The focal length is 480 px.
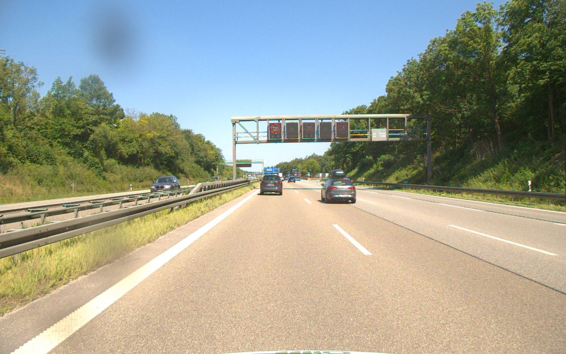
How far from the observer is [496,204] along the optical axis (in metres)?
25.6

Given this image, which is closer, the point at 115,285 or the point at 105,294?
the point at 105,294

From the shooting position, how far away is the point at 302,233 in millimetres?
12728

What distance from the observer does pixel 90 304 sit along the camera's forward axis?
5634 millimetres

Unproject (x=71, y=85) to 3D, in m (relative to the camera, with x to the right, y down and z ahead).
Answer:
(-33.15, -12.85, 72.90)

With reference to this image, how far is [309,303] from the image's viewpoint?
579cm

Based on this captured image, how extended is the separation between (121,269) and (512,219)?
46.3 feet

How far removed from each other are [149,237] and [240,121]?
148ft

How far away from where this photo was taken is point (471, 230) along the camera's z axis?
13.3m

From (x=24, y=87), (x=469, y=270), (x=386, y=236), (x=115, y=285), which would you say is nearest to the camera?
(x=115, y=285)

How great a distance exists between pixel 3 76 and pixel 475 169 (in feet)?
181

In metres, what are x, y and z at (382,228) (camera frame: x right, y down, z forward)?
(2.77, 1.51, 13.85)

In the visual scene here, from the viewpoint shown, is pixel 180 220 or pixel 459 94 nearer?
pixel 180 220

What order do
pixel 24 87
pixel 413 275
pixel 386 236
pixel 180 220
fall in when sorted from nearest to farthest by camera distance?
pixel 413 275 < pixel 386 236 < pixel 180 220 < pixel 24 87

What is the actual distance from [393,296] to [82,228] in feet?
18.7

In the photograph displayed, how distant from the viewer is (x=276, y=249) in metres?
9.99

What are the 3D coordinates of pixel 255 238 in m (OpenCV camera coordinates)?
(-0.78, 1.50, 11.58)

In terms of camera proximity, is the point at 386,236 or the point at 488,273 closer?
the point at 488,273

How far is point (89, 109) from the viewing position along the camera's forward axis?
256 ft

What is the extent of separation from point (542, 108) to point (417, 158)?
28597 mm

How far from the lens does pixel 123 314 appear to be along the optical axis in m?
5.25

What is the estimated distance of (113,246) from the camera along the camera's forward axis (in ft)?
28.5

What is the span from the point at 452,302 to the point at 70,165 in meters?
70.7
